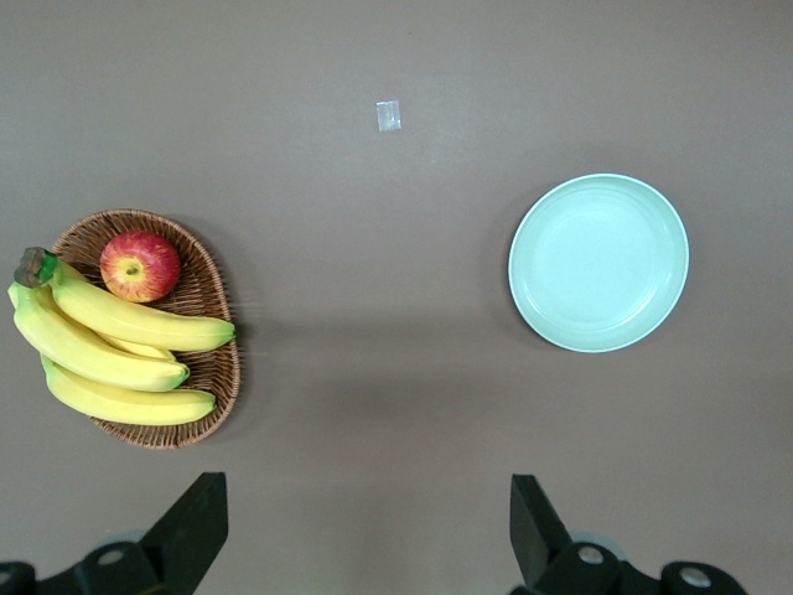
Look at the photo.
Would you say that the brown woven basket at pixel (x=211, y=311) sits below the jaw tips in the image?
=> no
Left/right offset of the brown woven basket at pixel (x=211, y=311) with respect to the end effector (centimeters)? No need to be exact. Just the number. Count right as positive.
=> -20
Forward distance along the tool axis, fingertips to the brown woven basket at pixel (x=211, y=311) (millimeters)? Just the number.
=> 376
